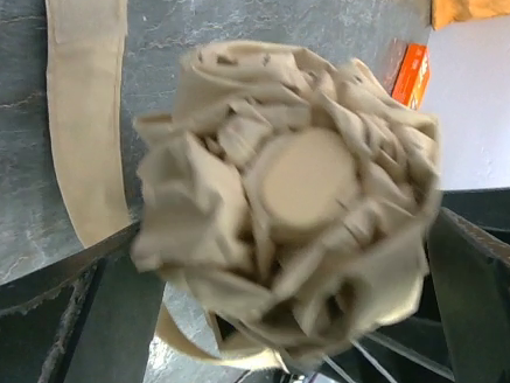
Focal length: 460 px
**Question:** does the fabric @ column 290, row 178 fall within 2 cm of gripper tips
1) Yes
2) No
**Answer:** 2) No

